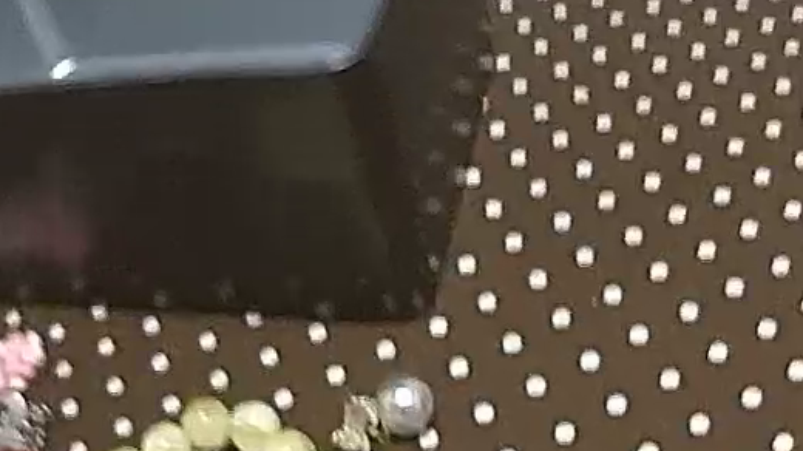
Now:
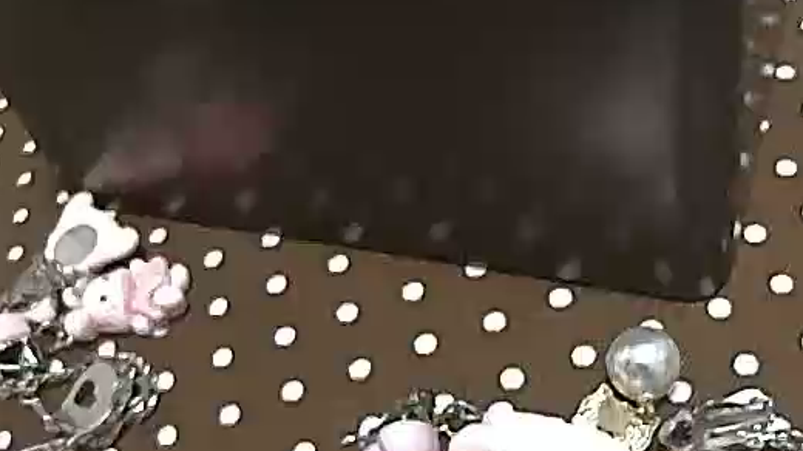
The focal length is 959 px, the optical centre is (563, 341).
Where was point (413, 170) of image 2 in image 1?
[192, 250]
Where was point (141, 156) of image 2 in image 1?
out of view
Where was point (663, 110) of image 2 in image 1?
[354, 188]
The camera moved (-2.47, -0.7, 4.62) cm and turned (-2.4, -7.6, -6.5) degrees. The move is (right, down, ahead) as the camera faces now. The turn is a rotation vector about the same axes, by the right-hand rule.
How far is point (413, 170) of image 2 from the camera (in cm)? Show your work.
In image 1: (192, 250)
Lens distortion: too large to triangulate
Estimated depth ~ 14.9 cm
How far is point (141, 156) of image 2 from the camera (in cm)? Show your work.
In image 1: out of view, so can't triangulate
Estimated depth ~ 16.6 cm
